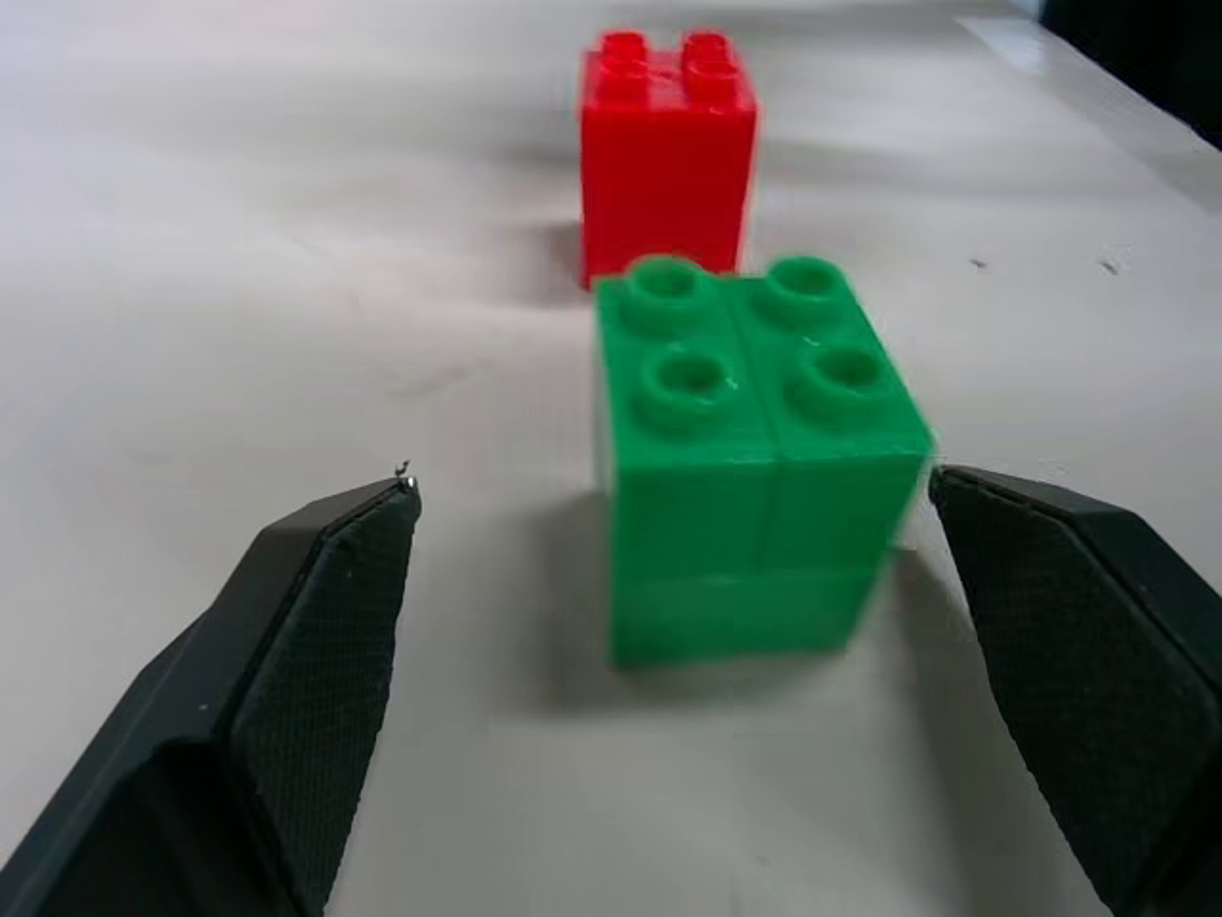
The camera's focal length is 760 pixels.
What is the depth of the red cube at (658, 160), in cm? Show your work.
Actual span ≈ 3.2 cm
Opposite edges: (581, 160), (753, 160)
Apparent span = 753 − 581 = 172 px
Depth = focal length × actual span ÷ apparent span = 760 × 3.2 ÷ 172 = 14.1 cm
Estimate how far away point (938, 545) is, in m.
0.11
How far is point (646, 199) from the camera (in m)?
0.14
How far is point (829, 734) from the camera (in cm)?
9.0
